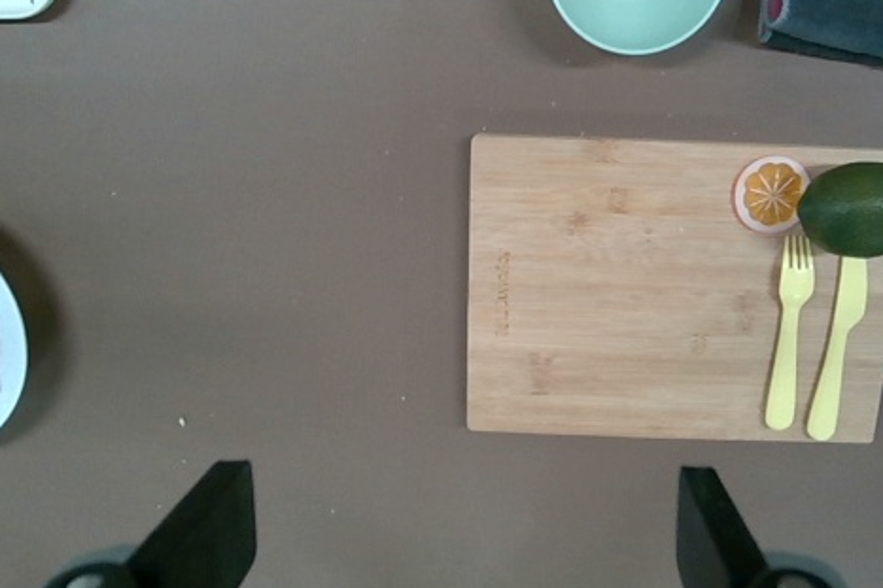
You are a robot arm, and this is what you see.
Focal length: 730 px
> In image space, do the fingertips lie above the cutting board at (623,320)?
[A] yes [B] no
[B]
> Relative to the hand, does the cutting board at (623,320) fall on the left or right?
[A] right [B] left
[A]
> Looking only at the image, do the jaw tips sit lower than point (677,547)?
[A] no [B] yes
[A]
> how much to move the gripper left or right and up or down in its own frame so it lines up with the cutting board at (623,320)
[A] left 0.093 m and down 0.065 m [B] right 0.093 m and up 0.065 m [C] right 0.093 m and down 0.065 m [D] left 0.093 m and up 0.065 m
[C]
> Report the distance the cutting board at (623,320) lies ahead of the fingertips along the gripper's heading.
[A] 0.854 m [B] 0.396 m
[B]
